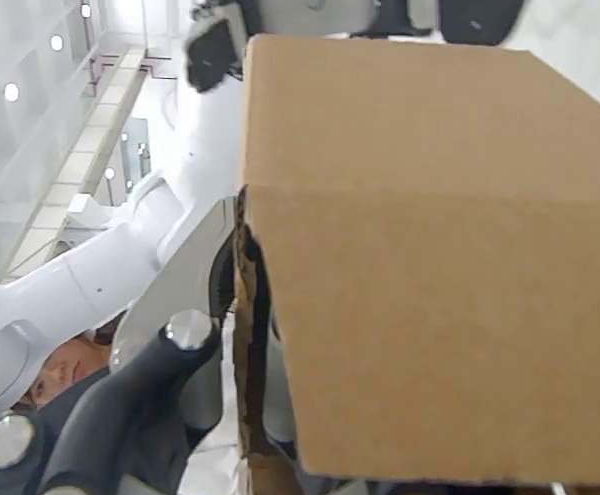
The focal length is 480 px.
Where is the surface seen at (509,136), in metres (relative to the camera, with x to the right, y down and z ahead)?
(0.040, -0.022, 0.091)

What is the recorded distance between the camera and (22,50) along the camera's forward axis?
16.441ft

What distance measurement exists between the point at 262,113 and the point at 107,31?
7.043 metres

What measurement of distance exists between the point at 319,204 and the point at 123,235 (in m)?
0.471

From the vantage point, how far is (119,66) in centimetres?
598.8

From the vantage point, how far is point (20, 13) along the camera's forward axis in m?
4.901

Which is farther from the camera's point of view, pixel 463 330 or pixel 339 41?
pixel 339 41

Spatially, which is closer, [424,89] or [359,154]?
[359,154]

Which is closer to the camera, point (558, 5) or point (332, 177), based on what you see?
point (332, 177)

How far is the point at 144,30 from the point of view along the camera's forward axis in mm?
5826

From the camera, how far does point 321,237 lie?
0.067 metres

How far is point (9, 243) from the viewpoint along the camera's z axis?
5071mm

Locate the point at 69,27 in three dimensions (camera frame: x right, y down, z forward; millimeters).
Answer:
(-3059, -2912, 5738)

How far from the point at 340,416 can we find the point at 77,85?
699.8 cm

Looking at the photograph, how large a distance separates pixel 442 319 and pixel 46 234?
5954mm

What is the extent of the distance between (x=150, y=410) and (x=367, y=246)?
0.043 meters

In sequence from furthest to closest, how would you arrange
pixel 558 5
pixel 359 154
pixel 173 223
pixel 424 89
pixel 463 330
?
pixel 173 223
pixel 558 5
pixel 424 89
pixel 359 154
pixel 463 330

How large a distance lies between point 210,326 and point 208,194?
36.3 cm

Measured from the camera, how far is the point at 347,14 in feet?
0.703

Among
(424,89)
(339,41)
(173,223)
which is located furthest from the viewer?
(173,223)

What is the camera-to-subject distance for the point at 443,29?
0.644ft

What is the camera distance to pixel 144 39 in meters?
5.897

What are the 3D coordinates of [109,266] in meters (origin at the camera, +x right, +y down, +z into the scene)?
(-0.204, 0.019, 0.498)
